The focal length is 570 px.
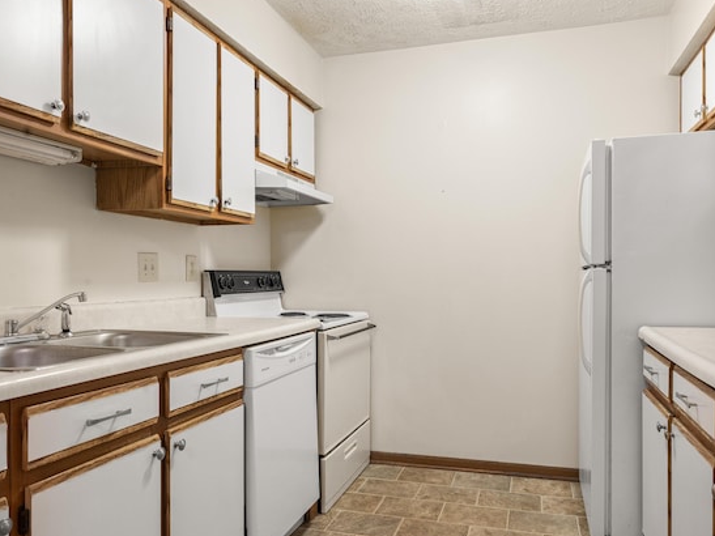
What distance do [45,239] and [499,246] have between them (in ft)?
7.41

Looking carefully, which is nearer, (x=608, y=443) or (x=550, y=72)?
(x=608, y=443)

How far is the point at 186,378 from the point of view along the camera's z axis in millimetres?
1683

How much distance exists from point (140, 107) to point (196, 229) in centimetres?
95

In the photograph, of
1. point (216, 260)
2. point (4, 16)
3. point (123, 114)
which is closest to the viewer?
point (4, 16)

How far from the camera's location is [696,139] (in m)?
2.11

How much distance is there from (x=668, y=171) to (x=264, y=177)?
1753 millimetres

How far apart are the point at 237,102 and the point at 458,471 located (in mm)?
2327

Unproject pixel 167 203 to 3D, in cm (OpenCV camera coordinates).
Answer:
(-71, -24, 213)

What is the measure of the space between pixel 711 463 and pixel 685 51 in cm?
211

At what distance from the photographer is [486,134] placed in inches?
128

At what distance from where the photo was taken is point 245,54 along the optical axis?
2.68 meters

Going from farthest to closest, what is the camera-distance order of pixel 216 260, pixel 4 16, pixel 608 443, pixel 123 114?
pixel 216 260 > pixel 608 443 > pixel 123 114 > pixel 4 16

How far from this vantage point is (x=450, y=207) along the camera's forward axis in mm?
3297

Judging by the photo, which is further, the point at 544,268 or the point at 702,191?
the point at 544,268

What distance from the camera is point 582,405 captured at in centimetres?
272

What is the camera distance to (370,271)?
343cm

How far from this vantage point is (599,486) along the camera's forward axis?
222cm

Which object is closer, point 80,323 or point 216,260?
point 80,323

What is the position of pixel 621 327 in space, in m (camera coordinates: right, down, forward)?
(1.02, 0.23, 2.17)

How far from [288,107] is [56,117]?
1667mm

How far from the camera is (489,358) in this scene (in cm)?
322

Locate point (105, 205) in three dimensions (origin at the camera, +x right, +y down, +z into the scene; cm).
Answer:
(-96, -24, 216)
